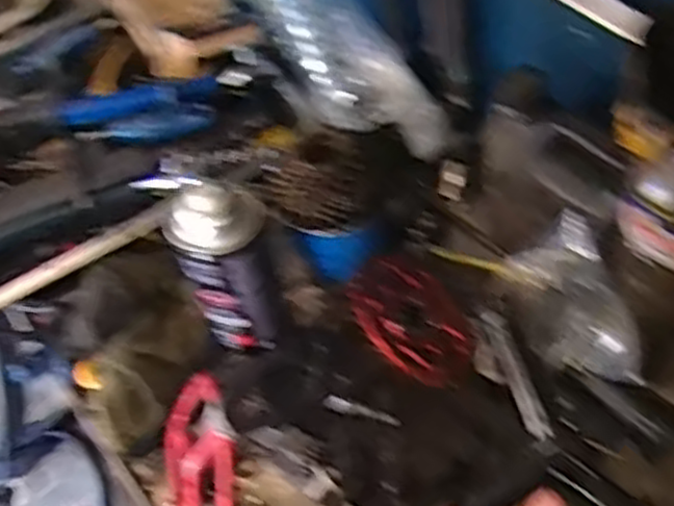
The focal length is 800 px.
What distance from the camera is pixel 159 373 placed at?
2.050 feet

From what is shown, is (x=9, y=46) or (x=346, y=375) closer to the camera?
(x=346, y=375)

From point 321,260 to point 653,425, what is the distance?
29.1 centimetres

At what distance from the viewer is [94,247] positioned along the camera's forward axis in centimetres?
66.9

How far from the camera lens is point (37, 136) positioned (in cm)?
72.3

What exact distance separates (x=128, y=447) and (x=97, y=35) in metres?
0.424

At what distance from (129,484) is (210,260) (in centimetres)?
20.1

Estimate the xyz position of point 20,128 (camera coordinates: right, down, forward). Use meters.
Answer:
(-0.274, -0.109, 0.708)

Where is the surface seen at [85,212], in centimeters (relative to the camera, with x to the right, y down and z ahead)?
(-21.3, -3.5, 69.4)

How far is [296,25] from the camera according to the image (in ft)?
2.346

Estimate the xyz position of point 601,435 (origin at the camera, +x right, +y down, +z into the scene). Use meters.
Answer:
(0.199, 0.137, 0.597)

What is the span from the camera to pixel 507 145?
1.948 feet

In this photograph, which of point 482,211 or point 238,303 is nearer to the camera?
point 238,303

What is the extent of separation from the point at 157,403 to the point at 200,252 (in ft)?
0.450

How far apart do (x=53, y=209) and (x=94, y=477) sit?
1.012 m

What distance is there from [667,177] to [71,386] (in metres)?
0.476

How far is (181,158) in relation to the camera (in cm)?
69.9

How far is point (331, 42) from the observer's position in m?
0.716

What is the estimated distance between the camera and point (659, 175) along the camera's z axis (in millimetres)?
459

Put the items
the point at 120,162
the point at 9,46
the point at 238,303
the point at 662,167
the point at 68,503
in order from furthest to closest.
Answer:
the point at 68,503 > the point at 9,46 > the point at 120,162 > the point at 238,303 > the point at 662,167

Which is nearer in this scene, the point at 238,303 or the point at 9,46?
the point at 238,303

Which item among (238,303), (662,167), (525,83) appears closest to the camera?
(662,167)

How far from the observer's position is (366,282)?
64.7 cm
